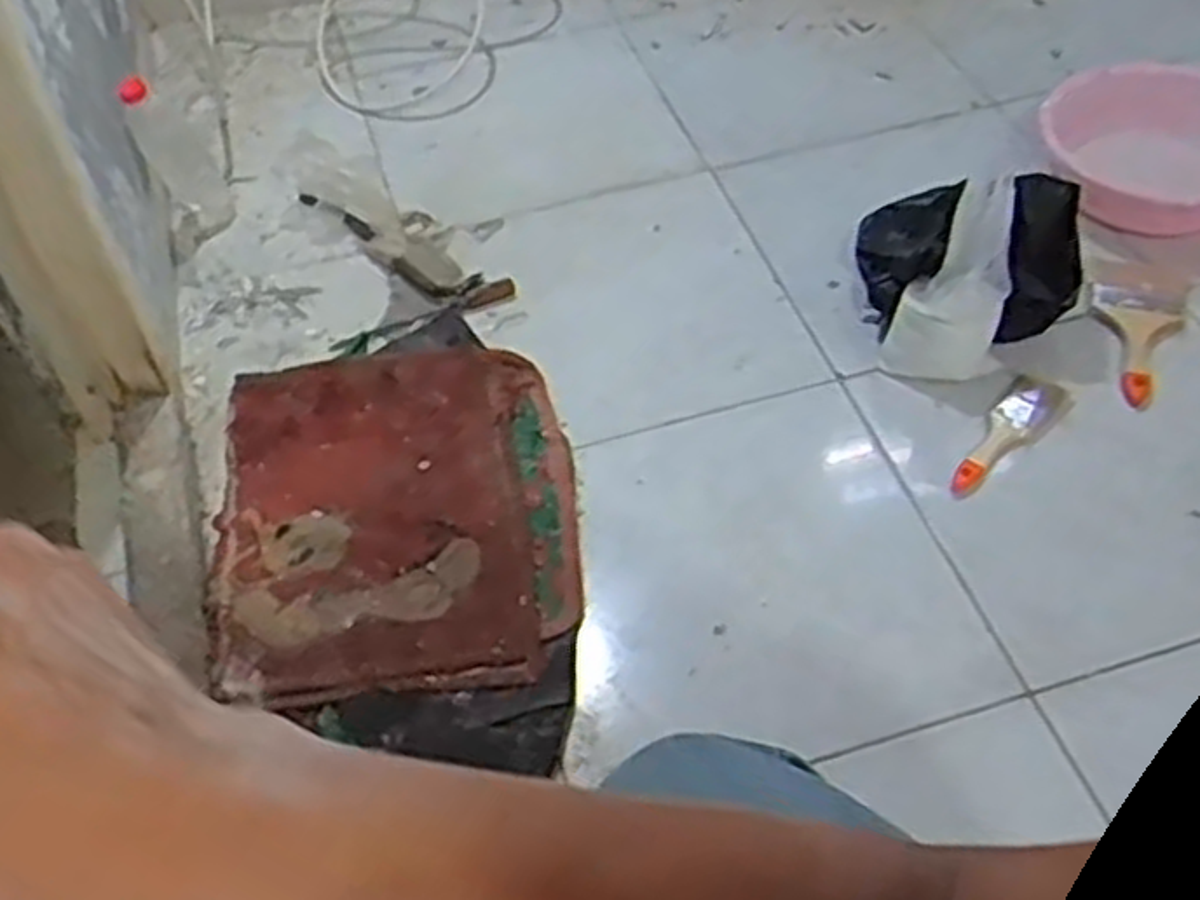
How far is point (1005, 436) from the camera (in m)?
1.20
